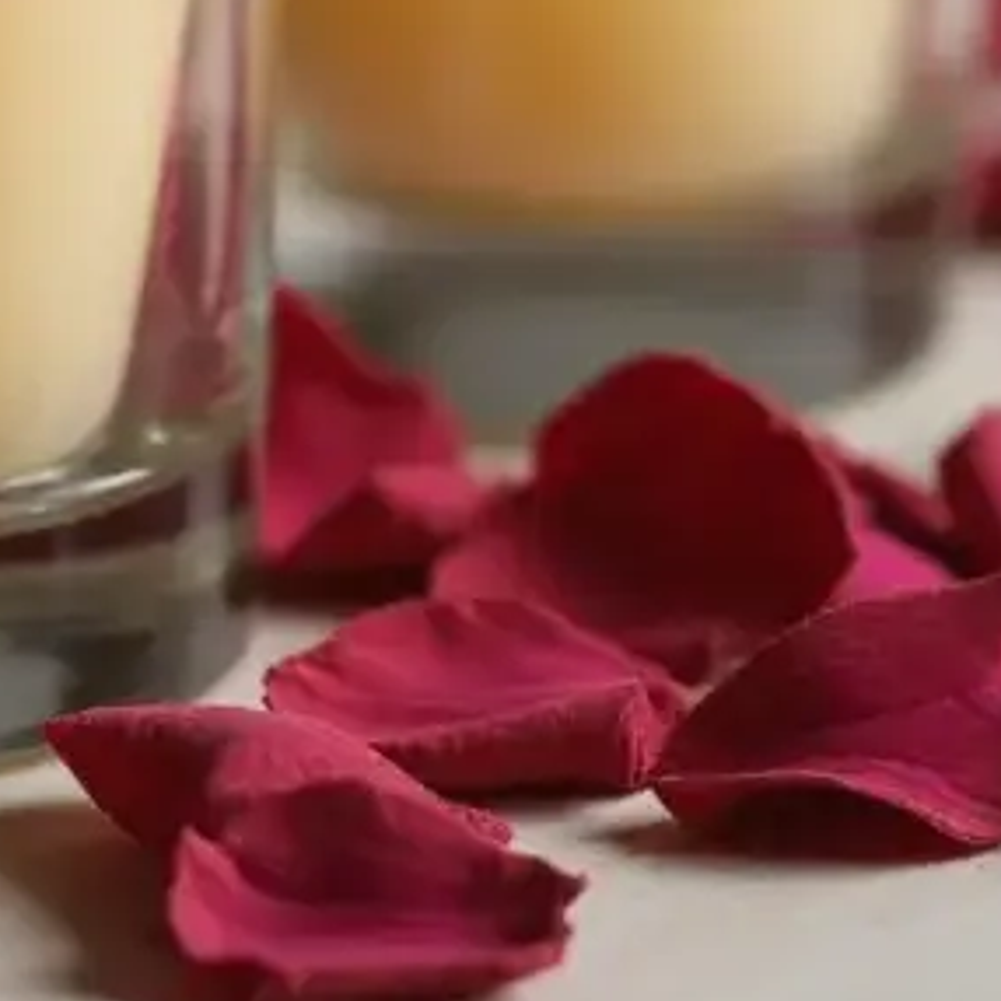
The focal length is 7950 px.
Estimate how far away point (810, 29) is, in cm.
65.2
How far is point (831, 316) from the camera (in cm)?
64.7
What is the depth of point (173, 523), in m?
0.56
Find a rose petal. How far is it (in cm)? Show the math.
Pixel: (215, 764)
Edge pixels: (54, 754), (505, 824)
Apparent size = sqrt((505 - 54)^2 + (824 - 754)^2) = 456 px
Actual size ≈ 3.1 cm
Depth = focal length * actual size / apparent size = 7950 * 3.1 / 456 = 54.0 cm
